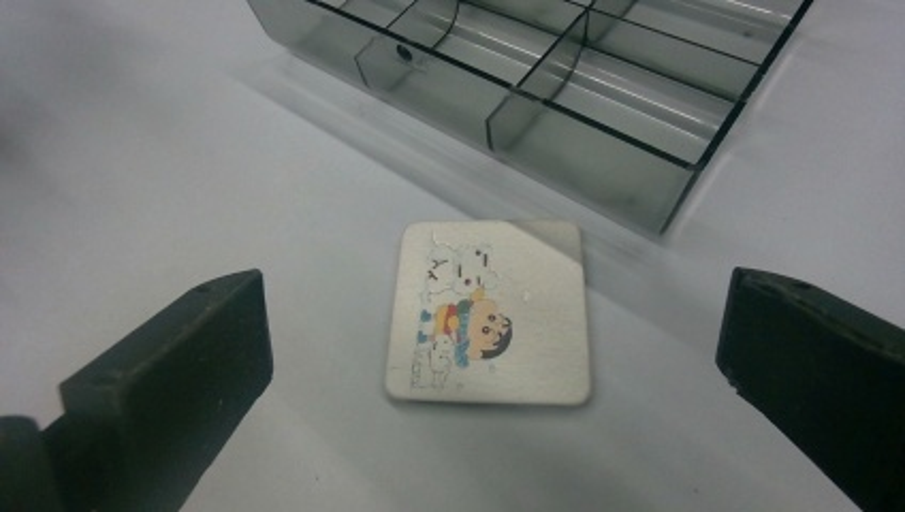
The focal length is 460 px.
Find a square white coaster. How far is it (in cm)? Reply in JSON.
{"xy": [487, 336], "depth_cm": 13.5}
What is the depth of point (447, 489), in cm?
12.3
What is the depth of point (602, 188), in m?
0.139
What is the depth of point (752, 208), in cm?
14.6
